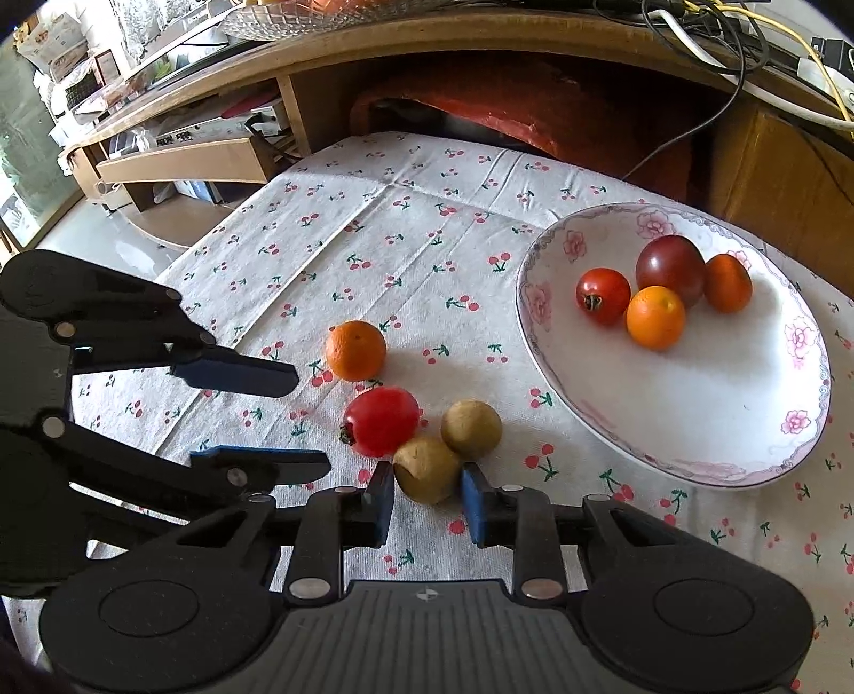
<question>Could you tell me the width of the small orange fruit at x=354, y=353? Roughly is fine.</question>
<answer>Approx. 31 millimetres</answer>
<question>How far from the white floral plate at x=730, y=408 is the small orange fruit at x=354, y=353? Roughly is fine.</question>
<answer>Approx. 191 millimetres</answer>
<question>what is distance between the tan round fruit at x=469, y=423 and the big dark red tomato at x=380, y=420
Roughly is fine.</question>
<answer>Approx. 37 millimetres</answer>
